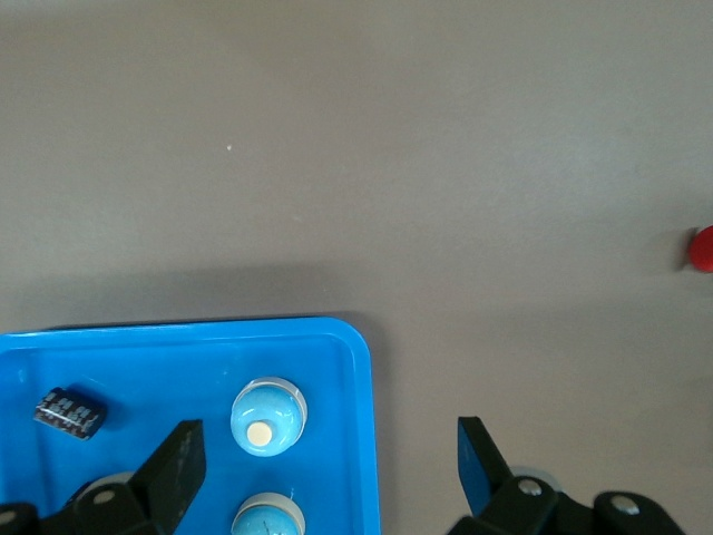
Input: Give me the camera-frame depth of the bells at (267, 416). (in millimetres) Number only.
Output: 345
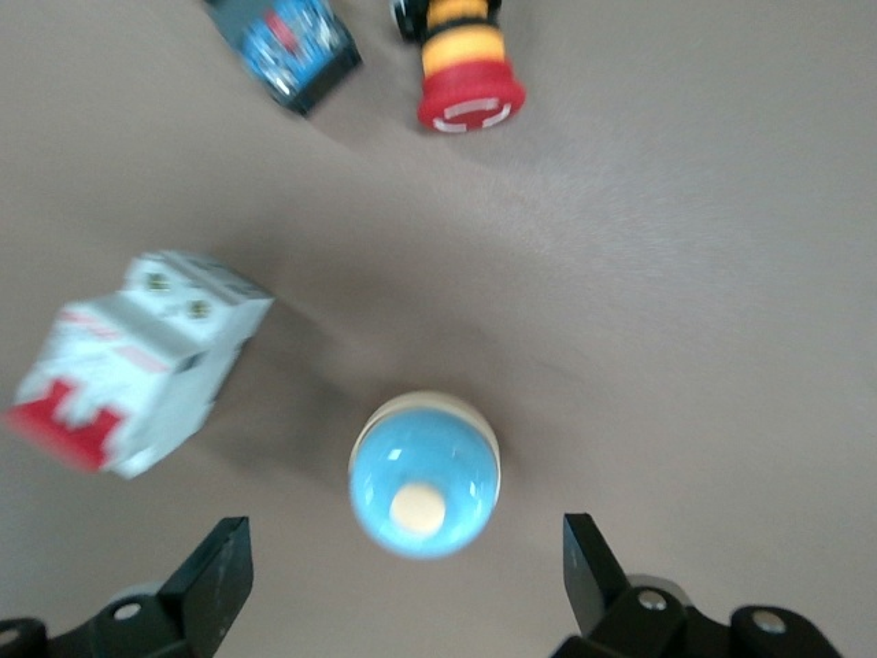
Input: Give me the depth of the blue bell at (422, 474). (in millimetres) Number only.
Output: 193
